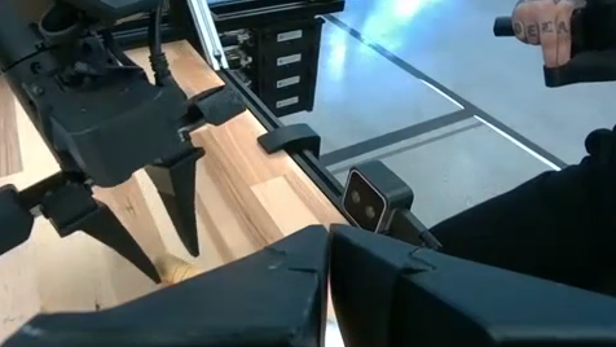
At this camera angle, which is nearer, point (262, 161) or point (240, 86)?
point (262, 161)

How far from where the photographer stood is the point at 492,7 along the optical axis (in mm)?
3287

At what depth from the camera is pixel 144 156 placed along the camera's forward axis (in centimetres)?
20.5

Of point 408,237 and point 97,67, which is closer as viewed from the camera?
point 97,67

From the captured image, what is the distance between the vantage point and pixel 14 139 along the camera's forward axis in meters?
0.41

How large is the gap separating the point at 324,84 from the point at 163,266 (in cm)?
200.7

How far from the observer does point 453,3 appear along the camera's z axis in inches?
130.80

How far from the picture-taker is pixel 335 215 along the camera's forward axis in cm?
35.9

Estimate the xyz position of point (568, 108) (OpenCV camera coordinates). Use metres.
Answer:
(1.344, -0.338, 2.207)

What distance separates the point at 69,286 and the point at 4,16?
18.2 centimetres

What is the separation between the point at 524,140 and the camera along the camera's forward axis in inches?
77.17

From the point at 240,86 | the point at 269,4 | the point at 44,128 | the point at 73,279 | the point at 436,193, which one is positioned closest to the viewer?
the point at 44,128

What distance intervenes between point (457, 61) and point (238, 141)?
2.39 metres

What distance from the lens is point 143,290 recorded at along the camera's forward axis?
11.53 inches

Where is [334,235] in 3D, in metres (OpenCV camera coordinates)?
(0.006, 0.014, 0.098)

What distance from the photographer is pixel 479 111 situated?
212.2 cm

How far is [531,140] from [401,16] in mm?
1510

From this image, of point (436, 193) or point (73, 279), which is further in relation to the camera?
point (436, 193)

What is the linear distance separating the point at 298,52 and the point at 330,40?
2051mm

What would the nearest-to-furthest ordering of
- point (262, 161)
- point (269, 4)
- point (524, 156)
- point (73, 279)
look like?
1. point (73, 279)
2. point (262, 161)
3. point (269, 4)
4. point (524, 156)

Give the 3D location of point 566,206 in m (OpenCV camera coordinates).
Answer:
(0.335, 0.043, 0.556)

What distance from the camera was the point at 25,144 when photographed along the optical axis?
1.327ft

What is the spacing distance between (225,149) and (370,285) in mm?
362
